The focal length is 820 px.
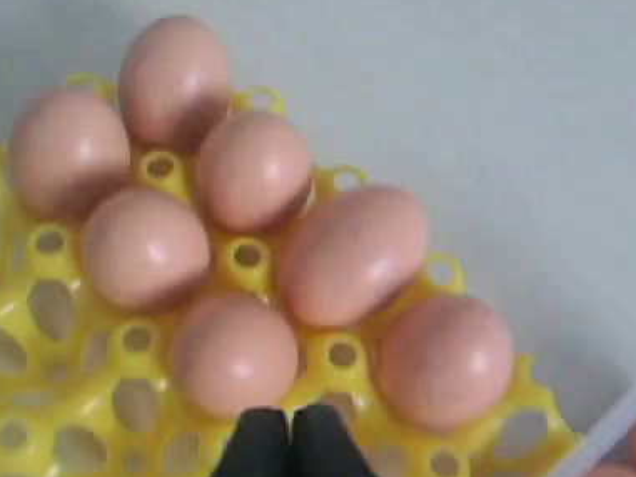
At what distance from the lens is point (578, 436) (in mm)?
302

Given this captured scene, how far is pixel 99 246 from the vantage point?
10.15 inches

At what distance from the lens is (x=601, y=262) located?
35.6 centimetres

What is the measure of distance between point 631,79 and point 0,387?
31.0 centimetres

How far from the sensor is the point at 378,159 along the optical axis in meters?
0.36

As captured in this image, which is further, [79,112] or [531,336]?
[531,336]

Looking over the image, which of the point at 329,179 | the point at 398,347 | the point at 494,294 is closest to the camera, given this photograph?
the point at 398,347

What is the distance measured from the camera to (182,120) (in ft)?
0.98

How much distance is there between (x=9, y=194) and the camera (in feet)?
0.96

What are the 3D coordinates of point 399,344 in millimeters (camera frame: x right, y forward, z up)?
(26, 266, -34)

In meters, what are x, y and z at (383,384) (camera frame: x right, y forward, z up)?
(0.021, 0.270, -0.048)

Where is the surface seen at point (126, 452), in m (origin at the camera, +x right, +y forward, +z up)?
(-0.065, 0.278, -0.073)

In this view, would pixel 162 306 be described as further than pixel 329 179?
No

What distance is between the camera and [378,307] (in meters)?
0.28

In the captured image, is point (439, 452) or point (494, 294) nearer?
point (439, 452)

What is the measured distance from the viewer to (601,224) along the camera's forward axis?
36.4cm

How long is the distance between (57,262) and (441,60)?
0.678 ft

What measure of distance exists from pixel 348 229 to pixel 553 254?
124 millimetres

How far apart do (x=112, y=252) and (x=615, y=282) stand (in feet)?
0.70

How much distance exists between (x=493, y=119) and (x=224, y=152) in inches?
6.09

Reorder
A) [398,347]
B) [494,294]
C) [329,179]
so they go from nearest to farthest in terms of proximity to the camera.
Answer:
[398,347], [329,179], [494,294]

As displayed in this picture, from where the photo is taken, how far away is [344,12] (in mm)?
395

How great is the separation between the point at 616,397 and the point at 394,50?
0.18 meters
